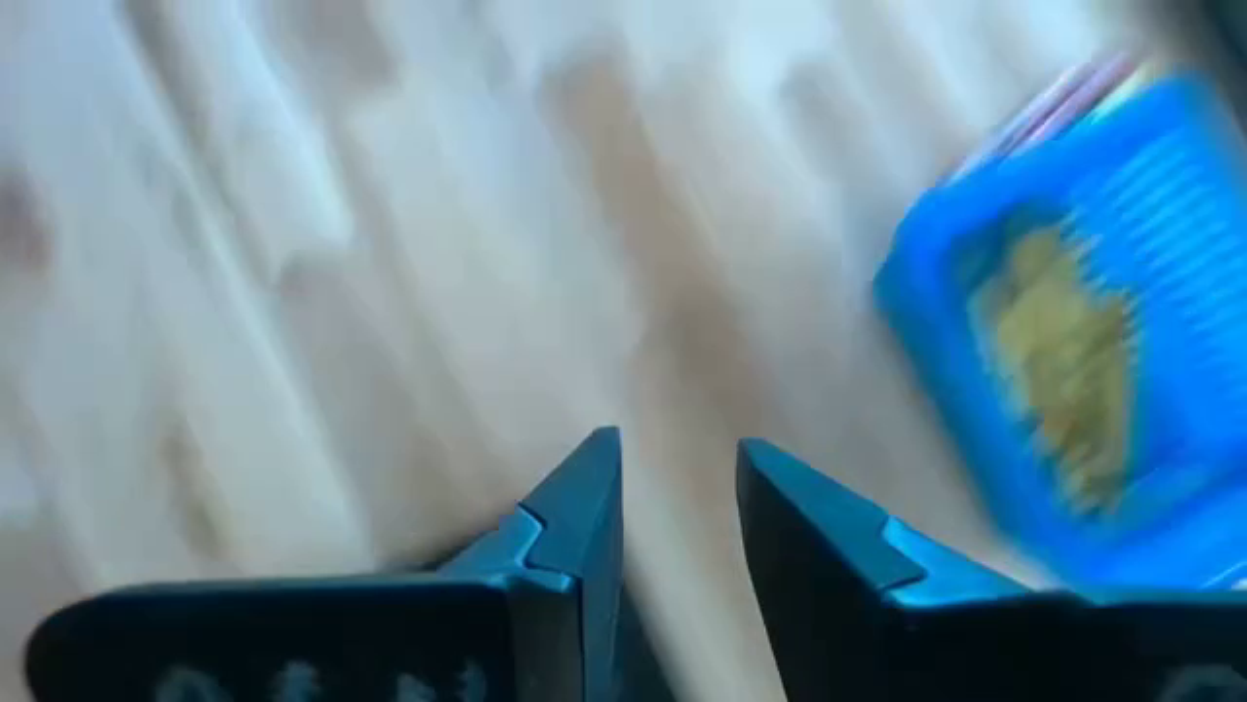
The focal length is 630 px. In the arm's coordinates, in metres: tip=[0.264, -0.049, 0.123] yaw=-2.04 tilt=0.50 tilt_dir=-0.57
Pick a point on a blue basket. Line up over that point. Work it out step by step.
Blue basket: at (1136, 176)
Spot straight below the gripper: (642, 447)
Gap right in the picture: about 0.192 m
Gap up in the picture: about 0.106 m
Picture right, in the arm's axes = (cos(yaw), sin(yaw)) = (cos(-2.04), sin(-2.04)) = (-0.452, -0.892)
Picture up, in the arm's axes = (-sin(yaw), cos(yaw)) = (0.892, -0.452)
Move = gap right * picture right + gap up * picture up = 0.192 * (-0.452, -0.892) + 0.106 * (0.892, -0.452) = (0.008, -0.219) m
Target = tip + move = (0.264, -0.049) + (0.008, -0.219) = (0.272, -0.268) m
Length of the move = sqrt(0.008^2 + (-0.219)^2) = 0.219 m
Already lined up (within 0.02 m)? 0.219 >= 0.02, so no
